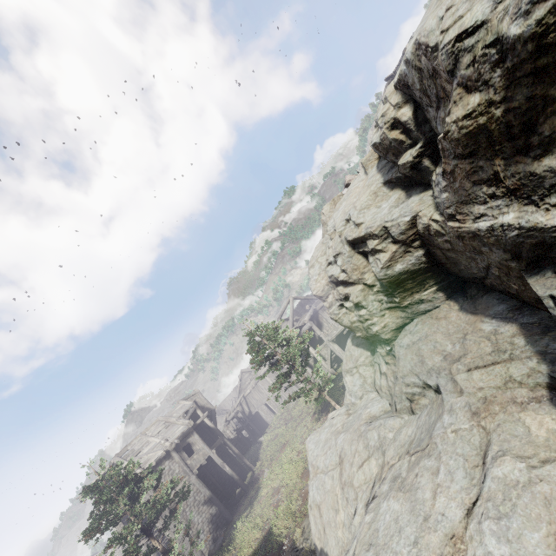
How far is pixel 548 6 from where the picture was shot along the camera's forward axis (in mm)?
1983

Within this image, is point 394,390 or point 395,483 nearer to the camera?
point 395,483

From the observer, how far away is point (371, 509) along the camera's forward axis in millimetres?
5102

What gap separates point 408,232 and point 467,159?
2.25m

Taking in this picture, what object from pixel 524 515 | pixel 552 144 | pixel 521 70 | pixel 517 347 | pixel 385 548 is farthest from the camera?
pixel 517 347

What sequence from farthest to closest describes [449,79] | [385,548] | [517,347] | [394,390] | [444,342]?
[394,390], [444,342], [517,347], [385,548], [449,79]

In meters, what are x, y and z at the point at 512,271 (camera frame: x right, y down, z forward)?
(3.44, -0.10, 4.07)

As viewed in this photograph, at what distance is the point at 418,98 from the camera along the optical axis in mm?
4352

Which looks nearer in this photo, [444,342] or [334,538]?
[444,342]

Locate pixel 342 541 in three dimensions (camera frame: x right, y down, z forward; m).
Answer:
(1.71, 6.97, 7.35)

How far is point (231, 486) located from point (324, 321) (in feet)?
60.3

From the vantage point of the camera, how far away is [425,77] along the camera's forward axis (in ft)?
12.0

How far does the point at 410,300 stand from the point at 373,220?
223 cm

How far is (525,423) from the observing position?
4016mm

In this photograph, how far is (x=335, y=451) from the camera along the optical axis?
9047mm

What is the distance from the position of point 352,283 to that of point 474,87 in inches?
229

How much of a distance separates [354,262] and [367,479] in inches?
218

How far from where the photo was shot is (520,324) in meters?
4.64

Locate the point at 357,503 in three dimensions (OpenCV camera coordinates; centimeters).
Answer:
(198, 561, 692)

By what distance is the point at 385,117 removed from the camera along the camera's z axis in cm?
498

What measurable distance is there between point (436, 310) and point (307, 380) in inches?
433

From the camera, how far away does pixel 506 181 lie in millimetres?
3158

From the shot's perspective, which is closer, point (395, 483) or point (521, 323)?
point (521, 323)
